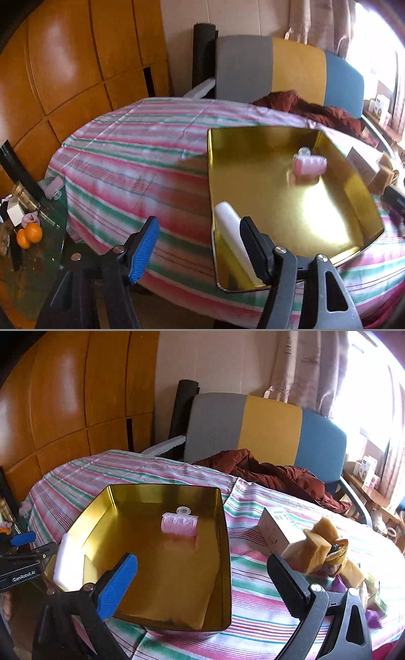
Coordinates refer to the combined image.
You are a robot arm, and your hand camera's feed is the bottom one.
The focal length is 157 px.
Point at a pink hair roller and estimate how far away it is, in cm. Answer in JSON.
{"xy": [180, 524], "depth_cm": 27.3}
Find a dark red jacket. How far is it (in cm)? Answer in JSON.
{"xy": [273, 475], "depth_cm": 55.7}
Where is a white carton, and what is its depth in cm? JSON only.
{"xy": [278, 531], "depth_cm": 25.1}
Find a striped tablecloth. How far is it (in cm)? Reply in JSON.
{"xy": [253, 584], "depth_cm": 21.4}
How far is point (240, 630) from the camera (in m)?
0.154
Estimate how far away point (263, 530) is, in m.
0.296
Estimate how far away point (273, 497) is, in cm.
42.6
